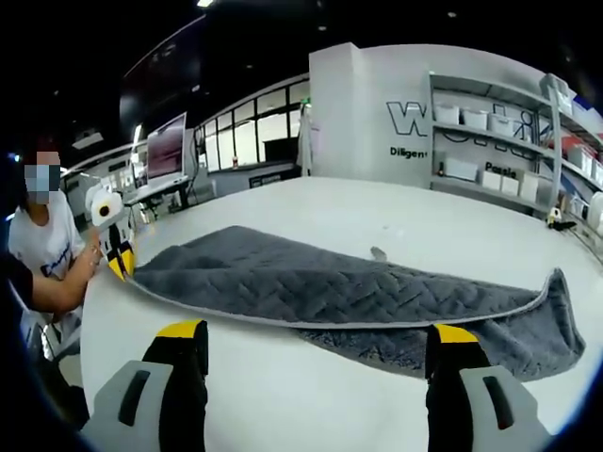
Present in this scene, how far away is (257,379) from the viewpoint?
13.5 cm

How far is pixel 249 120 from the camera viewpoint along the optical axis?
4.04 meters

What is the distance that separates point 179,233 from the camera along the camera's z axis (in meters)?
0.46

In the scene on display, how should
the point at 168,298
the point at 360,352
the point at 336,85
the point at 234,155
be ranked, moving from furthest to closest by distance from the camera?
the point at 234,155, the point at 336,85, the point at 168,298, the point at 360,352

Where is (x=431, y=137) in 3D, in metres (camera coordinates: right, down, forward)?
(1.134, -0.925, 1.480)

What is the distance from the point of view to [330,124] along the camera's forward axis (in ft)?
7.97

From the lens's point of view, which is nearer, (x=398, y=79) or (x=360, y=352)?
(x=360, y=352)

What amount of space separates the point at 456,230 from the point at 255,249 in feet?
1.50

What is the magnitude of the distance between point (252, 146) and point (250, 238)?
4633 mm

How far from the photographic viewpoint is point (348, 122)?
91.15 inches

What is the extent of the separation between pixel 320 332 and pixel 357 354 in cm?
4.3

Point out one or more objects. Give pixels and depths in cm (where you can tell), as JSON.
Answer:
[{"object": "white table", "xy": [310, 396], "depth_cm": 12.1}, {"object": "monitor", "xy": [166, 141], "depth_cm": 56.3}, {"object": "grey quilted towel", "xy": [330, 282]}]

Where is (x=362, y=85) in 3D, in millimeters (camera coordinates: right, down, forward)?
(658, -1990, 2030)

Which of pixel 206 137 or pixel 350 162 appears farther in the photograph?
pixel 206 137

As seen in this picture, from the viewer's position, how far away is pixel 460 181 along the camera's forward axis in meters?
1.56

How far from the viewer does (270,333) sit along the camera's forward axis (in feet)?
0.60

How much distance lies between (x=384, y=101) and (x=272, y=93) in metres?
2.62

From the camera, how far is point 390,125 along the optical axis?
7.071 feet
